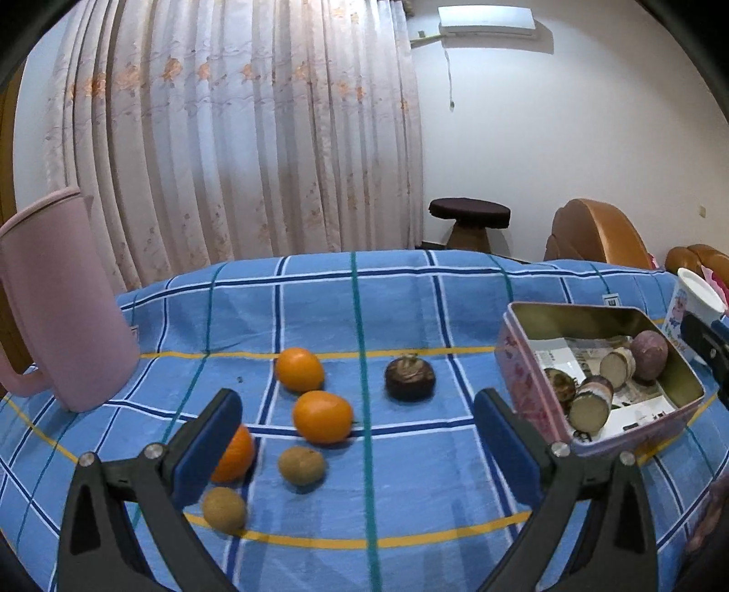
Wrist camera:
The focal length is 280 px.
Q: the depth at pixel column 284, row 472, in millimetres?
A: Close to 138 mm.
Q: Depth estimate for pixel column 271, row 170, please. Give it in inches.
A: It's 40.2 in away.
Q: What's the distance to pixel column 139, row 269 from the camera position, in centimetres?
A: 68.4 cm or so.
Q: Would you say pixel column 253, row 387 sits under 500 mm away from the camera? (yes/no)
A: Yes
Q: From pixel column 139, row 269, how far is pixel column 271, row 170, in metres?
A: My estimate is 0.659 m.
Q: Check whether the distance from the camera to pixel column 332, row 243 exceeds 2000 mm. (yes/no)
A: No
